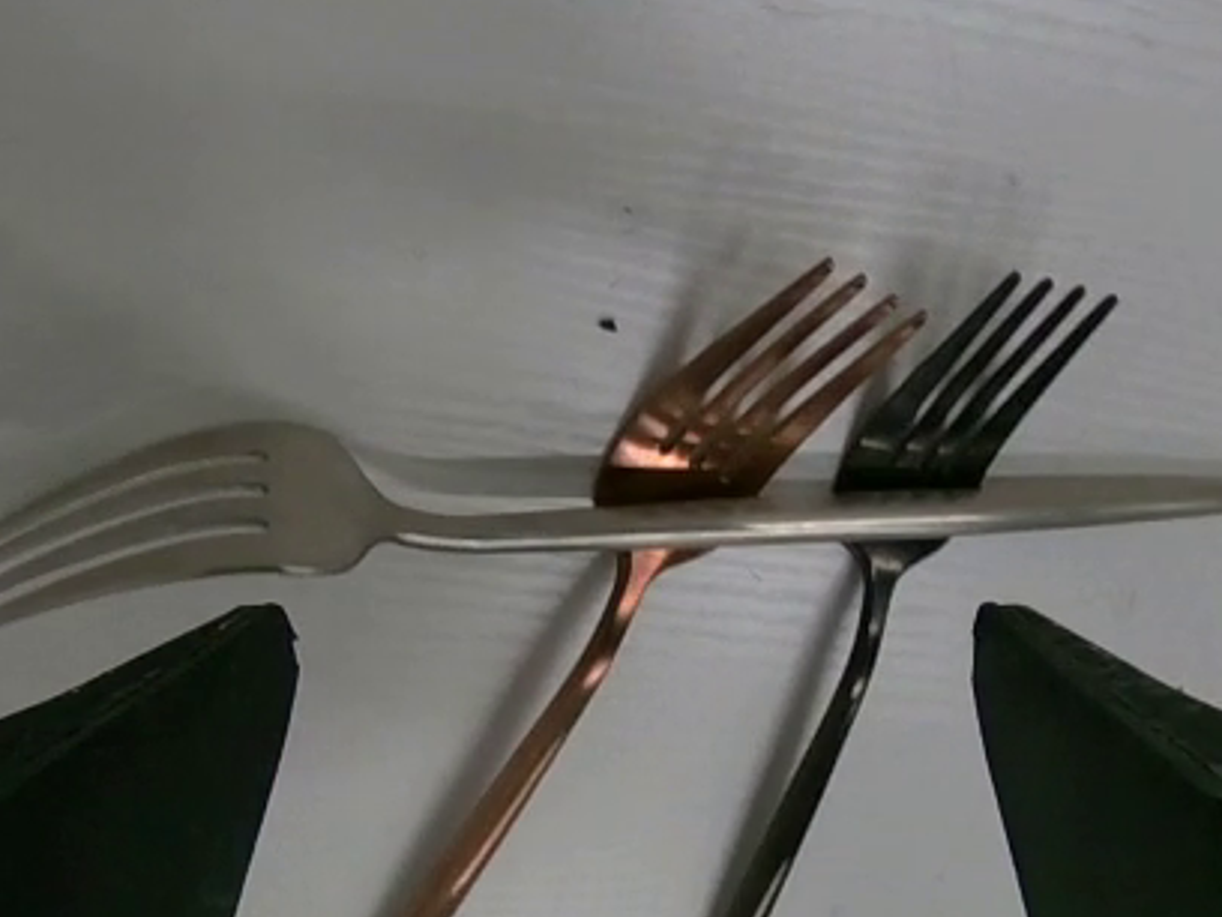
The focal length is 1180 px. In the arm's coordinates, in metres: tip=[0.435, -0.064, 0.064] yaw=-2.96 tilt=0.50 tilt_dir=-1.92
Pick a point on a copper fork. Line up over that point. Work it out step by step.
Copper fork: pixel (717, 427)
Going straight down, the gripper lands at: (560, 489)
Gap right in the image ~ 0.025 m
Gap up in the image ~ 0.009 m
Image right, in the arm's axes = (cos(yaw), sin(yaw)) = (cos(-2.96), sin(-2.96)) = (-0.984, -0.181)
Image up, in the arm's axes = (-sin(yaw), cos(yaw)) = (0.181, -0.984)
Move = gap right * image right + gap up * image up = 0.025 * (-0.984, -0.181) + 0.009 * (0.181, -0.984) = (-0.023, -0.013) m
New position = tip + move = (0.435, -0.064) + (-0.023, -0.013) = (0.412, -0.077) m
Distance to move = sqrt((-0.023)**2 + (-0.013)**2) = 0.026 m
Already lined up (within 0.02 m)? 0.026 >= 0.02, so no
